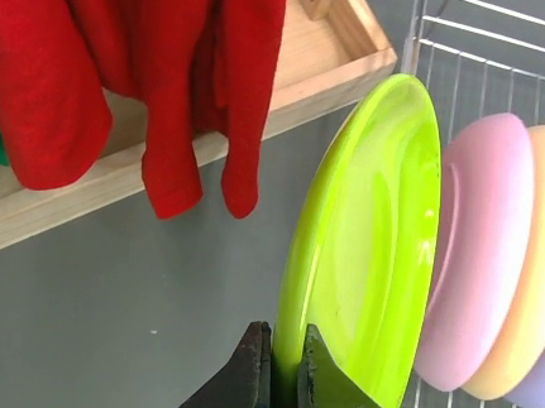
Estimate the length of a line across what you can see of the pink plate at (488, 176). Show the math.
Physical size ≈ 17.1 cm
Edge pixels: (460, 384), (497, 115)
Size in pixels = √((497 - 460)² + (384 - 115)²) = 272 px
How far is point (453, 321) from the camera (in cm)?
28.9
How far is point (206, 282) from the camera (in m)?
0.438
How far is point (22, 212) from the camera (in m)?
0.380
